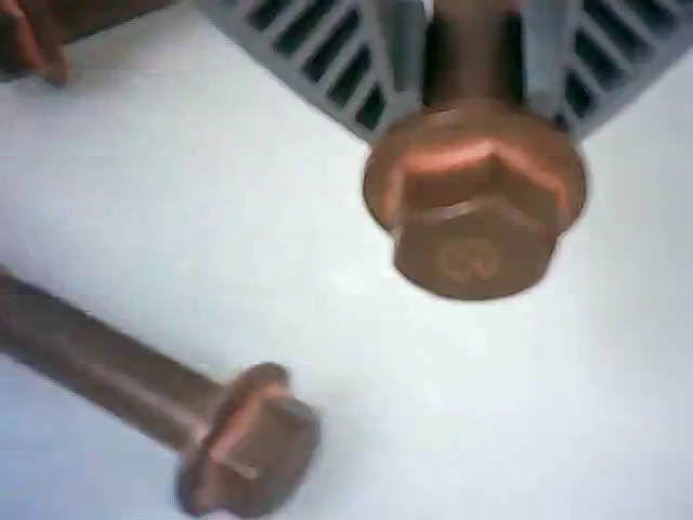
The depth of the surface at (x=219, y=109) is 16.7 cm.
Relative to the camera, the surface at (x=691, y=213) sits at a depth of 17.3 cm.
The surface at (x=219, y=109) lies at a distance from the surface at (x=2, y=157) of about 8.5 cm.
